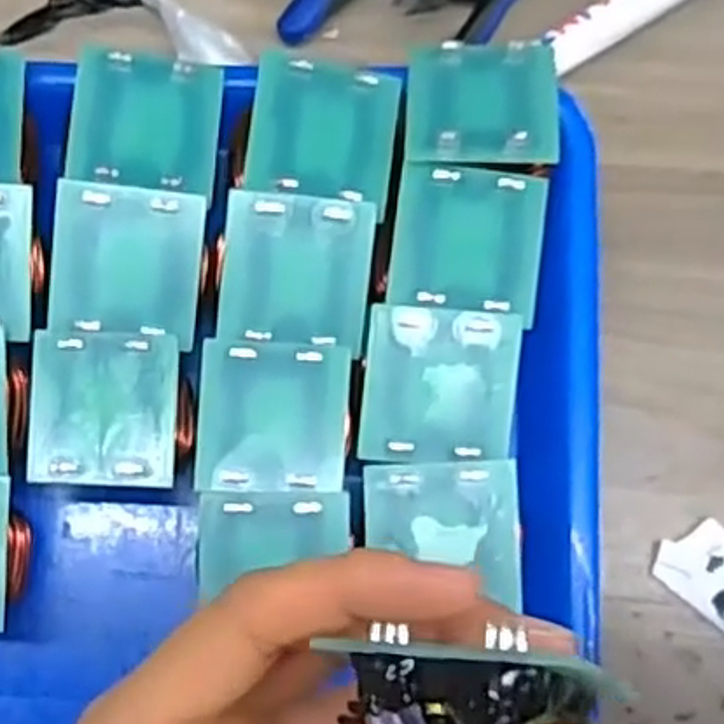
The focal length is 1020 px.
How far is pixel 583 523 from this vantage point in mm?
330

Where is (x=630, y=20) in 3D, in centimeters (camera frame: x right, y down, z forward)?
(9.0, -11.4, 39.1)

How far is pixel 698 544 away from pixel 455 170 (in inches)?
5.94

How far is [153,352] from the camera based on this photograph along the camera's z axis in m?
0.305

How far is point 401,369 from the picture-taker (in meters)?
0.314

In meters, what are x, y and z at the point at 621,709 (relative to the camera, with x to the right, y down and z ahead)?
(0.087, 0.118, 0.346)

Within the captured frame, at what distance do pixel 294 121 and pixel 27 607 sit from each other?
0.181m

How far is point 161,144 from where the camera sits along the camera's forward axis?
32.0 cm

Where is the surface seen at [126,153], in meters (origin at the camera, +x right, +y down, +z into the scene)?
(-0.072, -0.062, 0.315)

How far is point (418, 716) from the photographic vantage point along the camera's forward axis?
0.165m

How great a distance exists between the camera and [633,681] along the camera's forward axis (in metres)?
0.352

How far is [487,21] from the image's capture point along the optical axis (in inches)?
15.15

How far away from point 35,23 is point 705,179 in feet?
0.790

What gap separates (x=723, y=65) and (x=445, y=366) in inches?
6.53

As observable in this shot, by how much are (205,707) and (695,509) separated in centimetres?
23.3

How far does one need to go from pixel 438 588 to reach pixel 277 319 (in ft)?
0.540

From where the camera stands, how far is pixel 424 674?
16.5 cm

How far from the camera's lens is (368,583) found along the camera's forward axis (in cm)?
16.6
